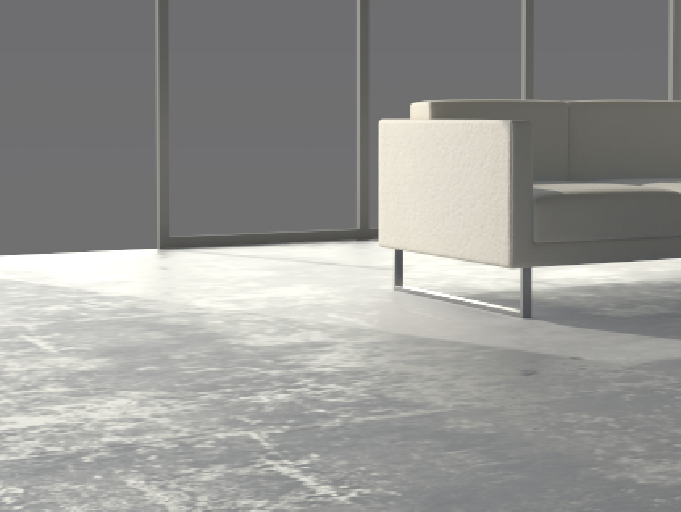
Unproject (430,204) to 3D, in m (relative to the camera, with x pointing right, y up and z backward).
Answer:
(0.29, 0.17, -4.63)

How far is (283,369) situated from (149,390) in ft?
1.28

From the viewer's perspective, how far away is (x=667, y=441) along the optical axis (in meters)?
2.71

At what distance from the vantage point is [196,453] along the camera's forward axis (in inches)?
102

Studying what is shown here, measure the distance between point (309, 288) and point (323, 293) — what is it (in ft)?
0.48

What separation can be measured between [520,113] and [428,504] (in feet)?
9.31

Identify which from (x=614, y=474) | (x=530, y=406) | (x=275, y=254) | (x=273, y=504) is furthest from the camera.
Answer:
(x=275, y=254)

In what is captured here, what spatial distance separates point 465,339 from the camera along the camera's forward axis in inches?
153

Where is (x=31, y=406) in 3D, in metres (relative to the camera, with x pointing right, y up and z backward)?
(-0.65, -0.31, -3.01)

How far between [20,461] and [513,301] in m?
2.44

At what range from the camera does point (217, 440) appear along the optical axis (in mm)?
2704

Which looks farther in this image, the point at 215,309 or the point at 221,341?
the point at 215,309

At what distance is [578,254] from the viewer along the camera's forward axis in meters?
4.36

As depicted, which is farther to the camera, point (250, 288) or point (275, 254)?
point (275, 254)

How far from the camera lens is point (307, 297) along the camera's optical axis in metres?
4.76

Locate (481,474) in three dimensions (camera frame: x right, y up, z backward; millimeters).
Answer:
(239, -368, -2461)

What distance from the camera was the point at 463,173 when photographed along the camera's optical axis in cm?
445

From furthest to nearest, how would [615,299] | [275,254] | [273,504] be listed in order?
[275,254] → [615,299] → [273,504]

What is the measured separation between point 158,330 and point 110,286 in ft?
3.46

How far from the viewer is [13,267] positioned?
18.7 ft

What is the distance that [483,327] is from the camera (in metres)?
4.12

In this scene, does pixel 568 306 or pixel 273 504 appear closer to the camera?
pixel 273 504

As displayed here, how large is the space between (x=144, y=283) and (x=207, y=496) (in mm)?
2900
